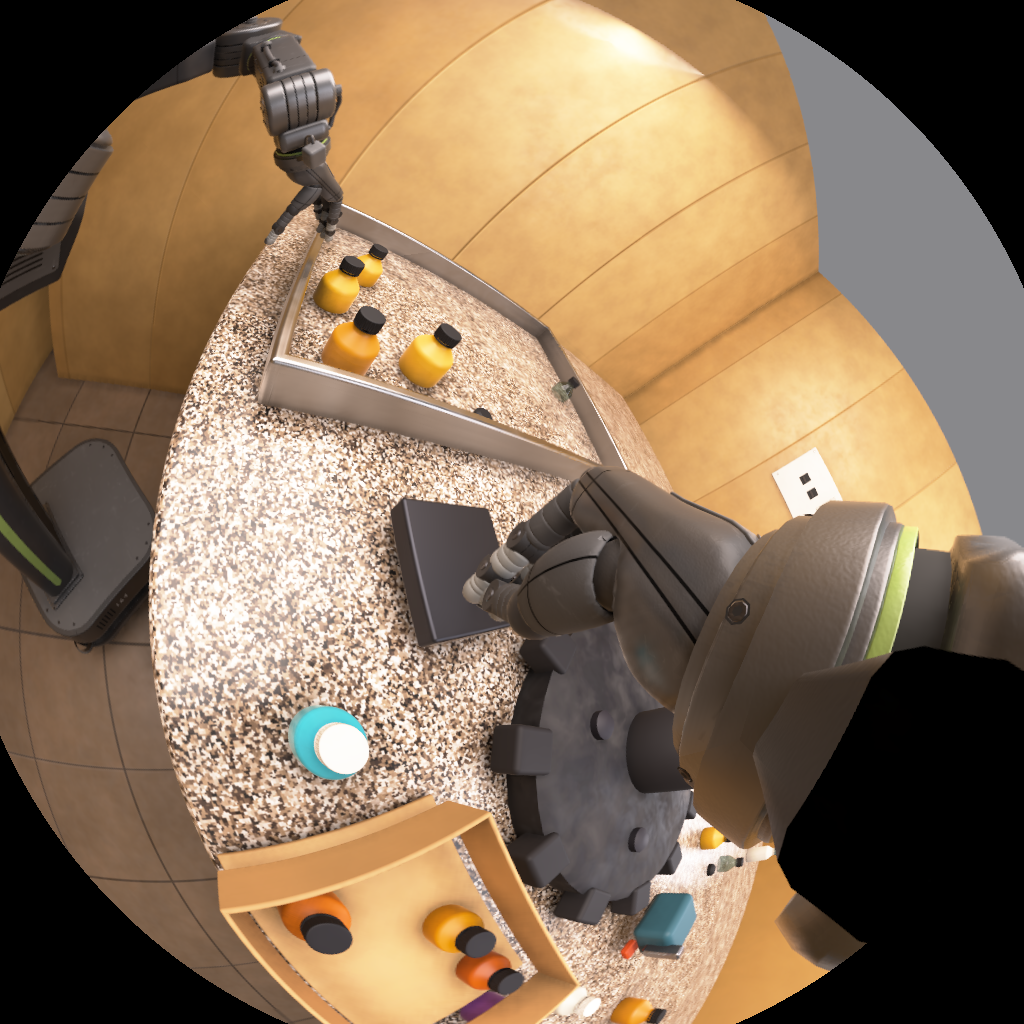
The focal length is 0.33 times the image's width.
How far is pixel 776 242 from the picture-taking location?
0.87 m

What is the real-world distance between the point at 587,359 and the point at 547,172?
0.94m

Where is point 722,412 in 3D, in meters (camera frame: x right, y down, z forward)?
(1.119, -0.529, 1.496)

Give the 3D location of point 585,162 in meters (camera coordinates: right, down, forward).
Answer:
(0.220, -1.046, 0.599)

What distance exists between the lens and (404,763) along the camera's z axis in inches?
8.19

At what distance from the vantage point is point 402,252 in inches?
25.00

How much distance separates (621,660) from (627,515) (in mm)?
408

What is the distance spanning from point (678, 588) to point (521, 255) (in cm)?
122.2

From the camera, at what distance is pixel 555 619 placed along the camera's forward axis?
0.283 ft

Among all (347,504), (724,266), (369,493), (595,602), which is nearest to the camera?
(595,602)

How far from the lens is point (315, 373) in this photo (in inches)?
10.13

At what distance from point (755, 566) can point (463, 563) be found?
0.910ft

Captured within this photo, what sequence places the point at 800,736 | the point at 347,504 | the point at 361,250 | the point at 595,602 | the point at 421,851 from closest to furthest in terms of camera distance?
the point at 800,736, the point at 595,602, the point at 421,851, the point at 347,504, the point at 361,250

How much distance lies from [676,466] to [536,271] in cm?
121.8

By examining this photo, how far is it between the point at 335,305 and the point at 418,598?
0.42 meters

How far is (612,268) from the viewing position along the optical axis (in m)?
1.02

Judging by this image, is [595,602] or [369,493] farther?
[369,493]

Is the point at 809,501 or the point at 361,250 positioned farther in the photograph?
the point at 809,501

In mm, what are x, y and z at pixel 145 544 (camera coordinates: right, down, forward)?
(-878, 78, 457)

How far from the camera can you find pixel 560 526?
12.5cm

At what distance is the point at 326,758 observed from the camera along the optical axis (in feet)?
0.43

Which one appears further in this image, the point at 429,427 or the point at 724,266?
the point at 724,266

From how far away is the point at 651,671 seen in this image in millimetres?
56
